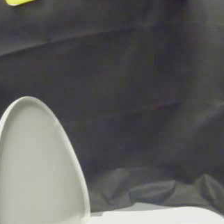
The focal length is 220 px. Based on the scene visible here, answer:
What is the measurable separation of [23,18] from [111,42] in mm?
350

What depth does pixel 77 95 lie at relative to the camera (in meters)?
0.939

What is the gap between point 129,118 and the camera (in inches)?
40.53

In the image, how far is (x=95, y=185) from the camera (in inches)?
47.61

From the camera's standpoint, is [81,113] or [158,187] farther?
[158,187]

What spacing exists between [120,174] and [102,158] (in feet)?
0.634

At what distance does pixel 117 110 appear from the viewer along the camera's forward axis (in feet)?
3.290

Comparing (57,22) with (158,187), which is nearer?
(57,22)

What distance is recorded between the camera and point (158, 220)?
1.807ft

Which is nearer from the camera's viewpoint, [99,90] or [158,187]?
[99,90]

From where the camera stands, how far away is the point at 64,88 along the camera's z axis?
916mm

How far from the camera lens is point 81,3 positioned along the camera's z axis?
78.0 centimetres

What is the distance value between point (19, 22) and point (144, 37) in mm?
499

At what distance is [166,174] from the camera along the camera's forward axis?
121.1 cm

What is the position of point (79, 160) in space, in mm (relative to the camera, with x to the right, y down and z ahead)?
(-161, 272, 1082)

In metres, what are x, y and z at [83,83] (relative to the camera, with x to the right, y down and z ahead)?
(-0.110, -0.133, 0.923)

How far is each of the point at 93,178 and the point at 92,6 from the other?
3.168ft
